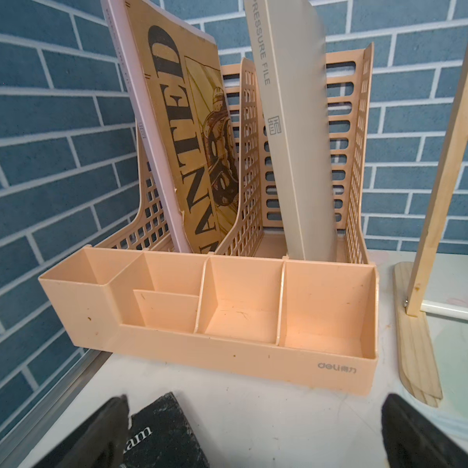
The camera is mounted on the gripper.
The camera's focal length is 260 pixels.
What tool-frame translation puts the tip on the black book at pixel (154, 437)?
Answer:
Left 7.8cm; down 13.0cm; forward 6.1cm.
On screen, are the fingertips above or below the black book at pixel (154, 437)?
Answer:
Above.
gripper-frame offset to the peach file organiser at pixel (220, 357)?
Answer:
Left 3.1cm; down 10.9cm; forward 11.7cm.
